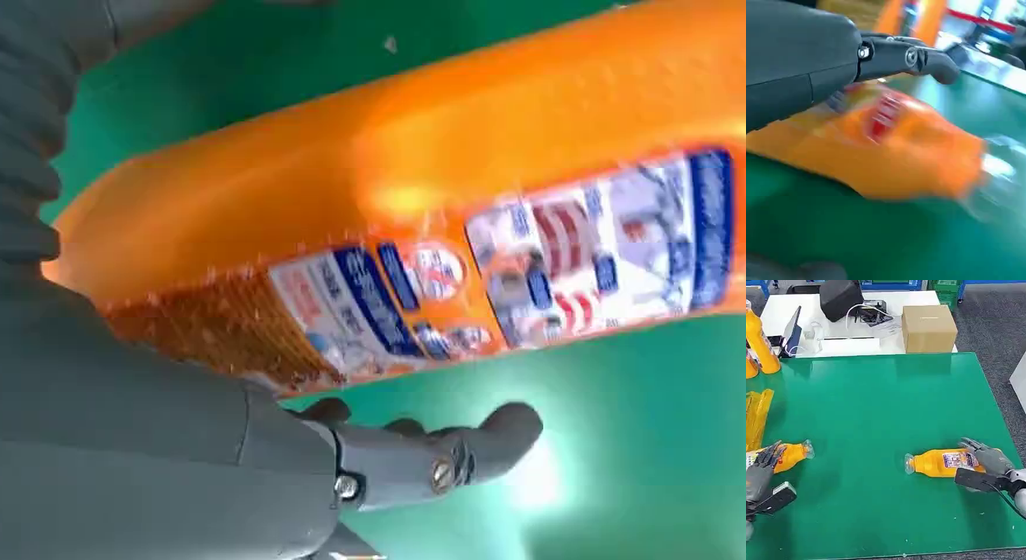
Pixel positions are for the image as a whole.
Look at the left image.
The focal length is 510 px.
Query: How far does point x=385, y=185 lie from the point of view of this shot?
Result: 114 mm
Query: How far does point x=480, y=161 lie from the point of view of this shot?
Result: 108 mm
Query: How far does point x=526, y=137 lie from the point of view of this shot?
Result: 105 mm
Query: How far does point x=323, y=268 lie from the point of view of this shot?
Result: 121 mm
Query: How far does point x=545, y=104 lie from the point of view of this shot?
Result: 104 mm
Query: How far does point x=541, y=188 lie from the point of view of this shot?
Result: 103 mm
